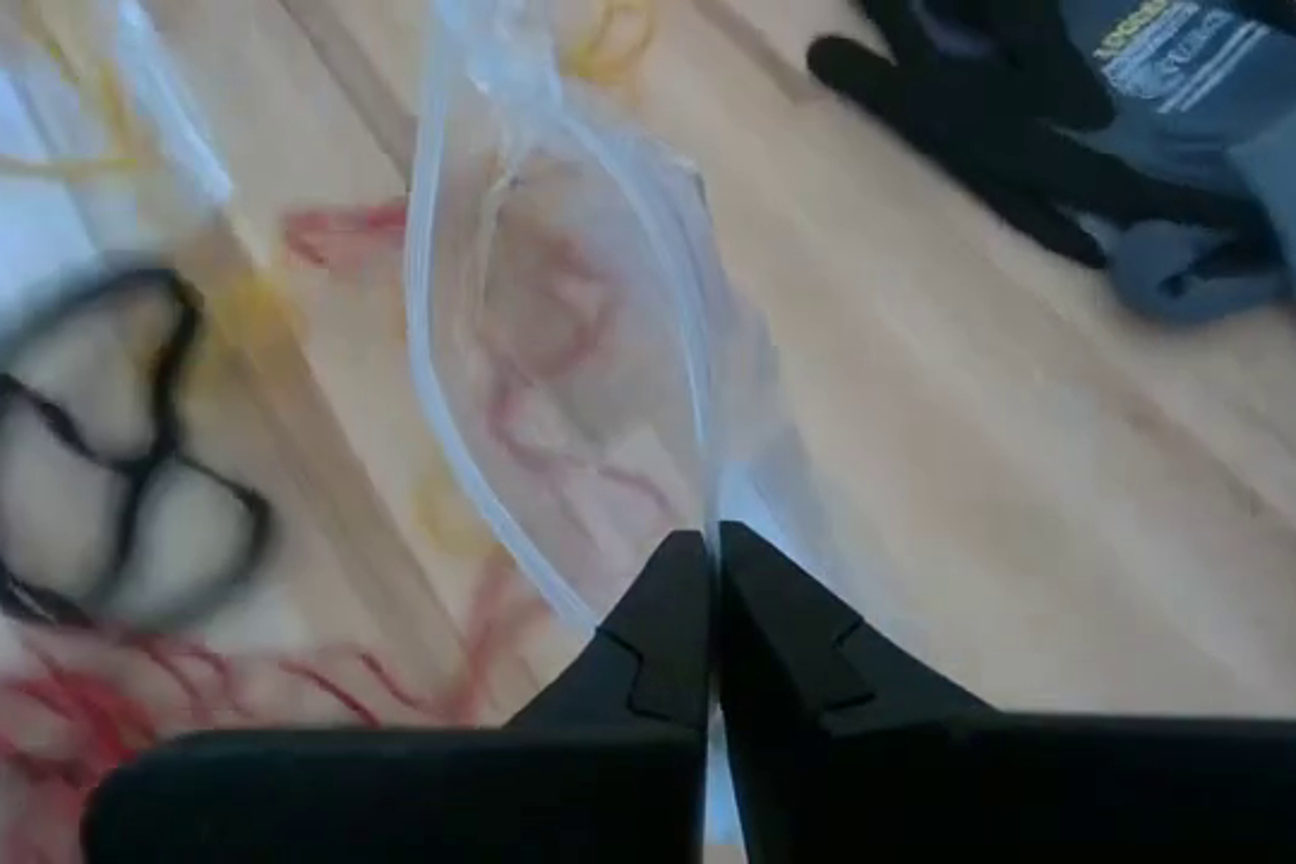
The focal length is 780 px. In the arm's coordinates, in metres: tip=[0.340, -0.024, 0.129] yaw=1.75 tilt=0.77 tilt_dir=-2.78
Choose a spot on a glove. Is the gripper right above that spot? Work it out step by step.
Glove: pixel (1119, 116)
Where the gripper would land: (744, 667)
Gap right in the picture ≈ 0.136 m
Gap up in the picture ≈ 0.174 m
Picture right, in the arm's axes = (cos(yaw), sin(yaw)) = (cos(1.75), sin(1.75)) = (-0.178, 0.984)
Picture up, in the arm's axes = (-sin(yaw), cos(yaw)) = (-0.984, -0.178)
Move = gap right × picture right + gap up × picture up = 0.136 × (-0.178, 0.984) + 0.174 × (-0.984, -0.178) = (-0.195, 0.103) m
Goal = tip + move = (0.340, -0.024) + (-0.195, 0.103) = (0.145, 0.079) m
Distance to move = √((-0.195)² + 0.103²) = 0.221 m
Lined up (within 0.02 m)? 0.221 ≥ 0.02, so no
